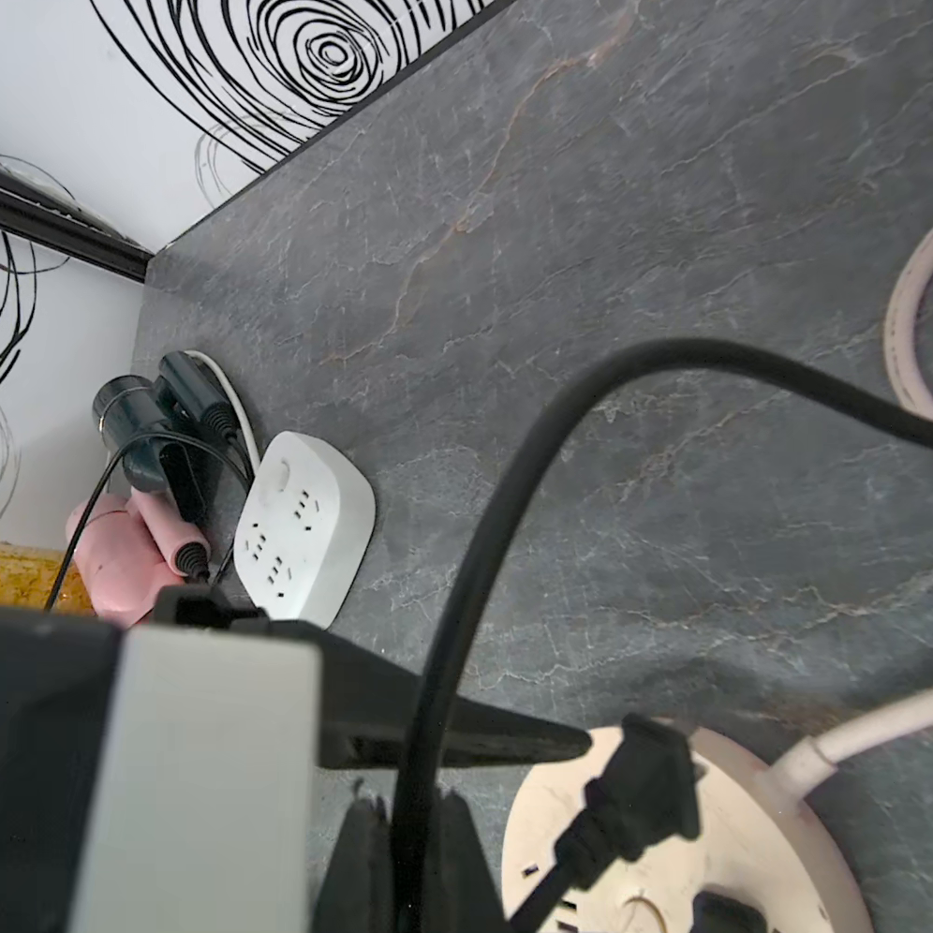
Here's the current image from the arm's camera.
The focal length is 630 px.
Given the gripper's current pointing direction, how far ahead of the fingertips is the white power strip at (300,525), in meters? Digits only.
0.249
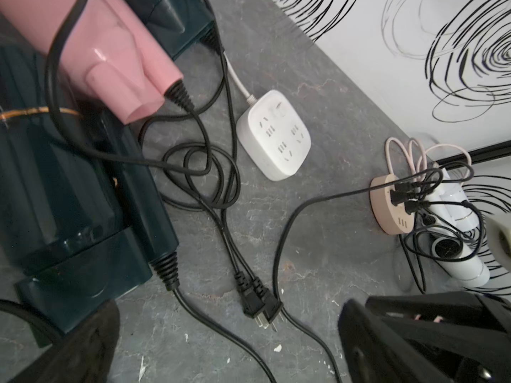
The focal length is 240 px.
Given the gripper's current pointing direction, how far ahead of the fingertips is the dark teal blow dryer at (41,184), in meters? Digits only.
0.053
